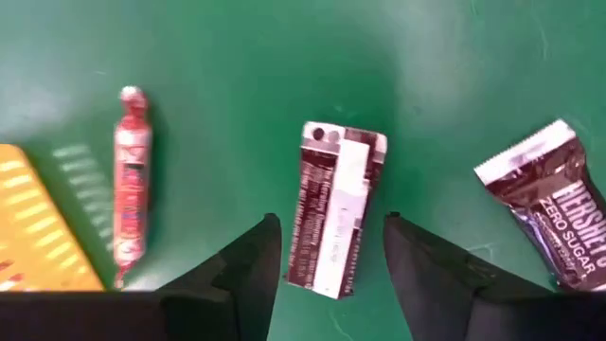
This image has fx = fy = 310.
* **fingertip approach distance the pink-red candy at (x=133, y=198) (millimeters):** 21
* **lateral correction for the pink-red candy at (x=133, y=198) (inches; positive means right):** -3.3
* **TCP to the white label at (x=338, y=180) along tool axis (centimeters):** 1.0
